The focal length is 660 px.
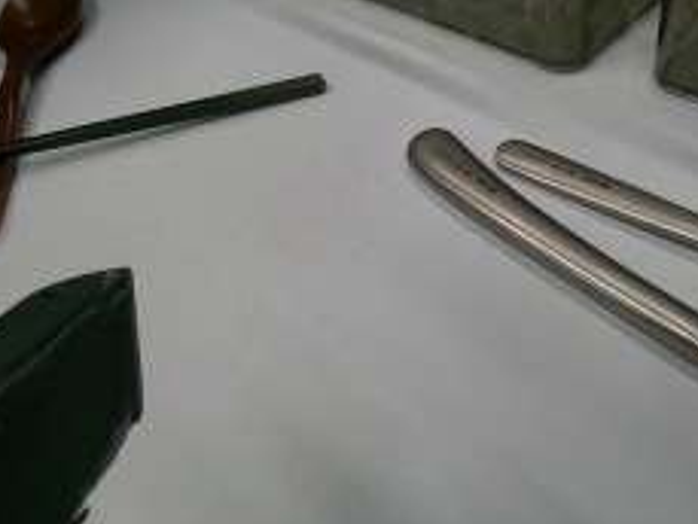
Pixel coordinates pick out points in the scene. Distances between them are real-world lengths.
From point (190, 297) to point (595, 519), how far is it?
12.0 cm

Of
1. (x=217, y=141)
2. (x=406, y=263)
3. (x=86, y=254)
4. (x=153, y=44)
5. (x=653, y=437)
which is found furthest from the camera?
(x=153, y=44)

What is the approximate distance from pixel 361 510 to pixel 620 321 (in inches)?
2.95

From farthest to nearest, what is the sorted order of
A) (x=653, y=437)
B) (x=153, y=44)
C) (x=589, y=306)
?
(x=153, y=44), (x=589, y=306), (x=653, y=437)

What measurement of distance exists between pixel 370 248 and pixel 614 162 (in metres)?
0.076

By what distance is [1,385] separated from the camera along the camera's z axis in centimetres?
6.2

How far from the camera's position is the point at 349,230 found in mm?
195

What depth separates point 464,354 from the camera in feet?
0.527

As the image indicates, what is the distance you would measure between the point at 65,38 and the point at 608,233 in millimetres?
259

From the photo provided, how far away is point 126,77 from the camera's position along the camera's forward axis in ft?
0.920

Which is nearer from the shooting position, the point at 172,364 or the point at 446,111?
the point at 172,364

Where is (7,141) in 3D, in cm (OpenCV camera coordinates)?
(-12.5, -4.4, 24.8)

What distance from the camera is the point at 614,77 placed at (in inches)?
8.39

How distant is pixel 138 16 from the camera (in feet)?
1.033

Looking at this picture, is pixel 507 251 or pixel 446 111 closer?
pixel 507 251

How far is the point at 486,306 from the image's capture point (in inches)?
6.60

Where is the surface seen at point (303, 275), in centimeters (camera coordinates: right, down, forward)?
(-1.3, 0.4, 18.8)

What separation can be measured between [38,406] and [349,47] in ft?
0.716

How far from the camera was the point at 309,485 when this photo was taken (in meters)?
0.148

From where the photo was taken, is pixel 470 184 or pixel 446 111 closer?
pixel 470 184

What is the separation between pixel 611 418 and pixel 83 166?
19.8 centimetres

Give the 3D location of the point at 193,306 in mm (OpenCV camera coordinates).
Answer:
(-44, 12, 190)

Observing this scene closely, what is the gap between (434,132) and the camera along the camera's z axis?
0.684 ft
